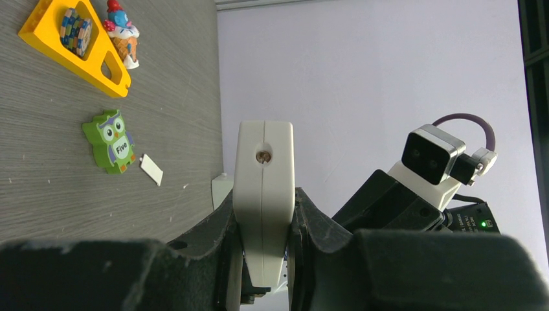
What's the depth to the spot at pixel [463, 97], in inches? 32.9 in
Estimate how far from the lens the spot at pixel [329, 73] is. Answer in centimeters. 87.6 cm
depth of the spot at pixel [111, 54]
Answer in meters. 0.338 m
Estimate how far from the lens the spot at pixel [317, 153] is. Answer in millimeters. 862 mm
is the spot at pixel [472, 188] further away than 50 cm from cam yes
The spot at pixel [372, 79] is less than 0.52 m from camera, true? no
